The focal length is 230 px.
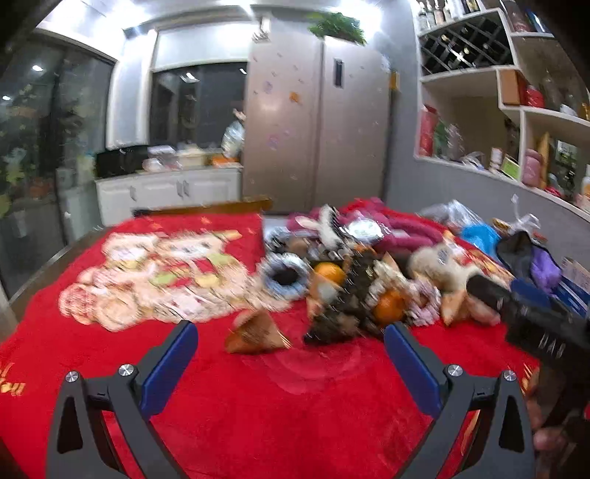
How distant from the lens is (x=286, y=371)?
17.7 cm

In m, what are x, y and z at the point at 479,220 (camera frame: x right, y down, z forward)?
(0.632, -0.112, 0.553)

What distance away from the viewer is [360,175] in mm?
1325

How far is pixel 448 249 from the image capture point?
0.31m

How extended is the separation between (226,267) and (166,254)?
122 mm

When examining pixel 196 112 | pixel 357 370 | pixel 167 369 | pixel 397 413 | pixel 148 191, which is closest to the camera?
pixel 167 369

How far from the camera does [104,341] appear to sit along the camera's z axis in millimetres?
165

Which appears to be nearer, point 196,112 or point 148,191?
point 148,191

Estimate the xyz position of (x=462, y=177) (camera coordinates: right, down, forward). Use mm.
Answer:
(784, -348, 767)

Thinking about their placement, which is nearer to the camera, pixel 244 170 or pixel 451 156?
pixel 451 156

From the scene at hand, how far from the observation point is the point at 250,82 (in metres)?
0.99

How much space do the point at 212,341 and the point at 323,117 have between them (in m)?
1.32

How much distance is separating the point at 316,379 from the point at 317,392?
0.044 ft

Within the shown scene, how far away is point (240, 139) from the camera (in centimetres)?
158.5

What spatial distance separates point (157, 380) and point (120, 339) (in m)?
0.17

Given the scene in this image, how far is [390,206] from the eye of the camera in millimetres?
1377

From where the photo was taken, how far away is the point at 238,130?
1573 millimetres

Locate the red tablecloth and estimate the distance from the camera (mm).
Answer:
(257,405), 144 mm

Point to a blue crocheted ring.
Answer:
[284,275]

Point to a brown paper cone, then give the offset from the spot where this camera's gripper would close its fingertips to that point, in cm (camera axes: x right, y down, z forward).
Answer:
(254, 333), offset (-3.0, 3.4, 5.5)
